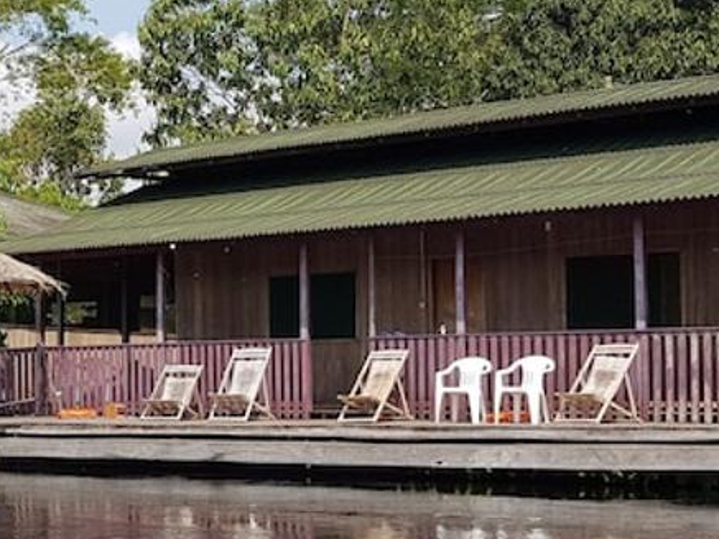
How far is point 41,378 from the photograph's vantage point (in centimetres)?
2202

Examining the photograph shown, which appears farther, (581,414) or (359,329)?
(359,329)

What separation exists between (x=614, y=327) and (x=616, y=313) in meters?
0.36

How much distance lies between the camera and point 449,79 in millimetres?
39388

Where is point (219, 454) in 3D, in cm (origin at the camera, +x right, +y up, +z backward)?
(-164, -218, -1895)

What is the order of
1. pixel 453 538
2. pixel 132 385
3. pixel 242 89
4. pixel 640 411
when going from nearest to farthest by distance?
pixel 453 538 → pixel 640 411 → pixel 132 385 → pixel 242 89

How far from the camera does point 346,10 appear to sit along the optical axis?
38.9 meters

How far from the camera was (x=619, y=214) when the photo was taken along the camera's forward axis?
1994 cm

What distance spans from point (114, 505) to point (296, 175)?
377 inches

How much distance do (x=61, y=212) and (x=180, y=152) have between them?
7703 mm

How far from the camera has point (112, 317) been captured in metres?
31.3

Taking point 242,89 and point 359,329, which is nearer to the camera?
point 359,329

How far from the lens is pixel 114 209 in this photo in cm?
2514

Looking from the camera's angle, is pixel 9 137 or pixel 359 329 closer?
pixel 359 329

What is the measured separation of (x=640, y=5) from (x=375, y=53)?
8.05 meters

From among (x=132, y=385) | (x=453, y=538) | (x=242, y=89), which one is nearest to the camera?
(x=453, y=538)

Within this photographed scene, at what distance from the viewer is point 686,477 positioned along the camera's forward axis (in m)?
17.5

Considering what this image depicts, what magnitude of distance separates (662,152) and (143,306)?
1244cm

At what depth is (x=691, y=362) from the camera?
695 inches

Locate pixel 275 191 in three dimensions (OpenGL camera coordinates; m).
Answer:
(-1.23, 1.14, -23.70)

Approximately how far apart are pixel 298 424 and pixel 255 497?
85.5 inches

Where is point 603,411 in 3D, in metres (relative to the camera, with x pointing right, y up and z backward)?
(2.53, -1.51, -17.50)

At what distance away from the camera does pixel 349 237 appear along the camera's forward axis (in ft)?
72.6
